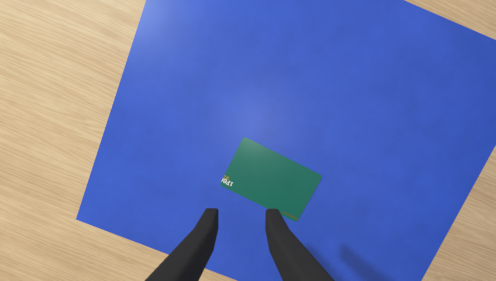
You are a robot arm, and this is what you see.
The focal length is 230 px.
1. can u tell if the card is left or right of gripper
right
2. What forward distance along the gripper's pointing direction separates the fingertips from the card, in centimeters? Digits only.
9.5
3. Along the approach direction, how far is the spot at (83, 115) past the fingertips, in centimeters? Digits only.
10.5
4. Distance between end-effector fingertips and the spot at (158, 156), in centimeters? Digits only.
13.0
5. tcp to the spot at (174, 10) along the approach axis, how far
[centimeters] Digits only.
10.0
